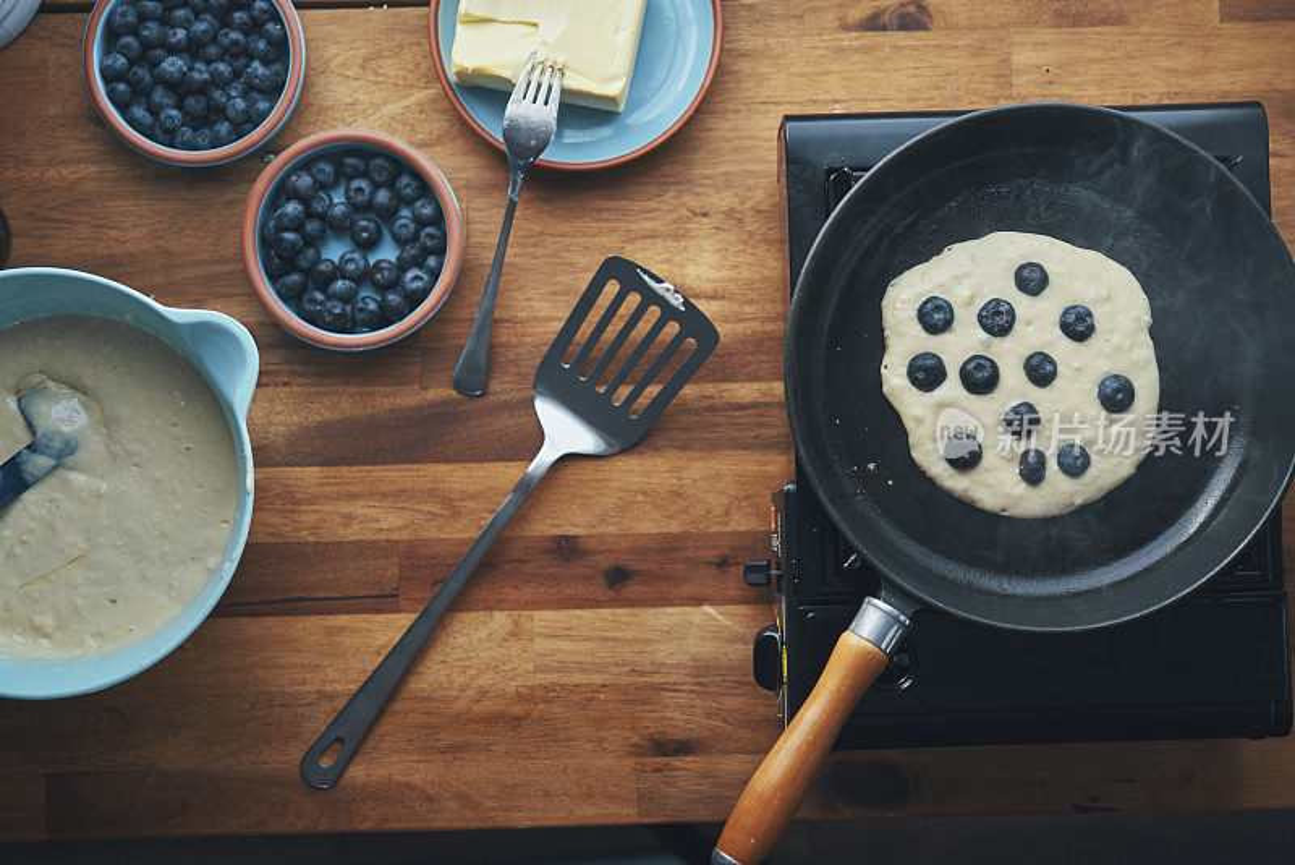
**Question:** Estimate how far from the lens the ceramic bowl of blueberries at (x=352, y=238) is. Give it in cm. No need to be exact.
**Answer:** Around 68 cm.

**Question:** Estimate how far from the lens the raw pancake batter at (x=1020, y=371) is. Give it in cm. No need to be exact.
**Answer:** Around 64 cm.

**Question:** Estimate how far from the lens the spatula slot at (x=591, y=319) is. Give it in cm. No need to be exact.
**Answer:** Around 70 cm.

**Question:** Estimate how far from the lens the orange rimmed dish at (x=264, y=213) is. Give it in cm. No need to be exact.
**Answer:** Around 67 cm.

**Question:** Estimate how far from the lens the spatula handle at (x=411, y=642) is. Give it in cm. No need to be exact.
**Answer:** Around 68 cm.

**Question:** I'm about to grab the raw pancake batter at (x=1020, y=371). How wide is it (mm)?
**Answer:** 146 mm

